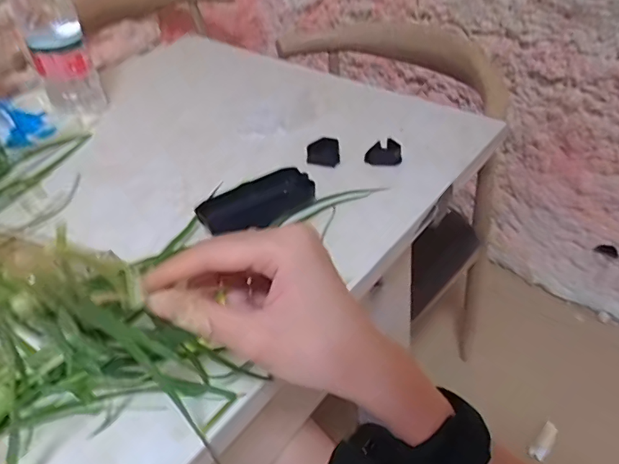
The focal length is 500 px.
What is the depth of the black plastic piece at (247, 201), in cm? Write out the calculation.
Edge pixels: (205, 227), (310, 180)
Physical span ≈ 11.3 cm
Span in pixels = √((310 − 205)² + (227 − 180)²) = 115 px
Distance = focal length × physical span / span in pixels = 500 × 11.3 / 115 = 49.1 cm
